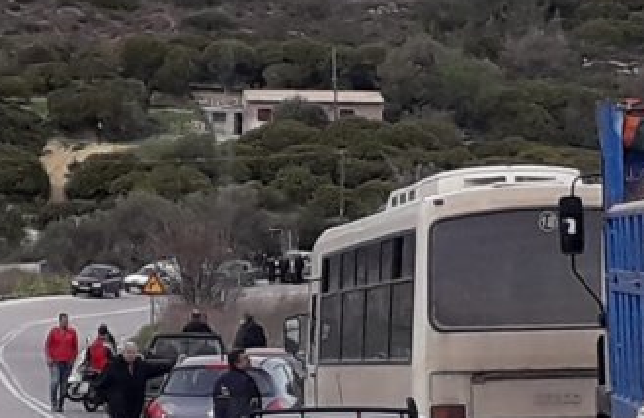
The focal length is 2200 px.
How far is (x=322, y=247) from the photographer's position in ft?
75.1

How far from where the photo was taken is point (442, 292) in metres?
17.2

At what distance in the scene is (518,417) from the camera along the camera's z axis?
55.5ft

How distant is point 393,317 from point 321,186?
55.9 metres

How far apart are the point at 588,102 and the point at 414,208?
63.2m

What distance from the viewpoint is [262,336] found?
1440 inches

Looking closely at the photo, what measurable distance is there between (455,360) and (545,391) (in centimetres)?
73

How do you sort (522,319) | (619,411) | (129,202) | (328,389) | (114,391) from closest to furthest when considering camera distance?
(619,411), (522,319), (328,389), (114,391), (129,202)

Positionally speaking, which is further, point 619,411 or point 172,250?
point 172,250

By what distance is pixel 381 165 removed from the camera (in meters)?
76.1

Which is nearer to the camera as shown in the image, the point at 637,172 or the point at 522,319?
the point at 637,172

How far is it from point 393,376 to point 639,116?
4.99 metres

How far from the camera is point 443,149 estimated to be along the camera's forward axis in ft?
259

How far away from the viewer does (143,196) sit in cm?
7843

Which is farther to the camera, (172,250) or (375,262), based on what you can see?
(172,250)

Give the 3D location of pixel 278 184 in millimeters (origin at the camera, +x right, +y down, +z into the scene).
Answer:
(-1536, -853, 76731)

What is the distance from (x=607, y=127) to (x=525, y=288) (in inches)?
130

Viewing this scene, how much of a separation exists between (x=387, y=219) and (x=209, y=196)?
174 feet

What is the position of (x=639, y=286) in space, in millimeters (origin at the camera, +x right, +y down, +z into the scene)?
(1823, 443, 12679)

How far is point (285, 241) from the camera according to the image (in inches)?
2350

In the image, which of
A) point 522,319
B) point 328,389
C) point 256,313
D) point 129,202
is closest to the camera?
point 522,319

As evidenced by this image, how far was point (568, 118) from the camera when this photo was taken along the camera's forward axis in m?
80.1

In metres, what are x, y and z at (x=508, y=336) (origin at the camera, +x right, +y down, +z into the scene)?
(1.44, 0.99, 17.04)
